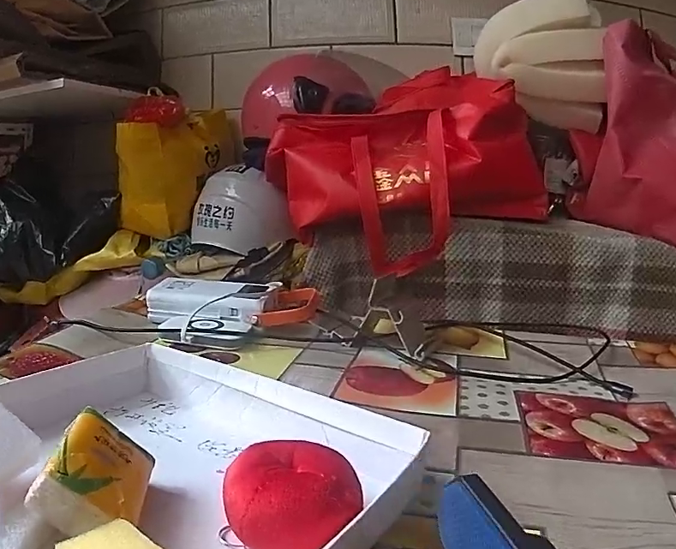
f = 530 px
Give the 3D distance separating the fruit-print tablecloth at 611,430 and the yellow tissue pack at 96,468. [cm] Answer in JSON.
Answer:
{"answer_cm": 37.7}
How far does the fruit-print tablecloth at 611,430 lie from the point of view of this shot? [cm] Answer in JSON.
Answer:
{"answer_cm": 37.8}
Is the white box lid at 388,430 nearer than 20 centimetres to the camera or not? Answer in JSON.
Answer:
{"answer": false}
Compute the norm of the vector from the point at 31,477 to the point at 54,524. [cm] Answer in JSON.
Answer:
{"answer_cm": 2.9}
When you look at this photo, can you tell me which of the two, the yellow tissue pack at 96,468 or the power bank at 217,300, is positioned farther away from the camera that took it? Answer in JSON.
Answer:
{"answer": "power bank"}
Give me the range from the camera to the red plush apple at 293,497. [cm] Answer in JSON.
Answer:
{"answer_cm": 21.0}
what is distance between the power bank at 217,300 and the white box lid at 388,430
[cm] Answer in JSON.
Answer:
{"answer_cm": 33.2}
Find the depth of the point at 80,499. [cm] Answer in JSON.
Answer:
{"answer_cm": 19.7}
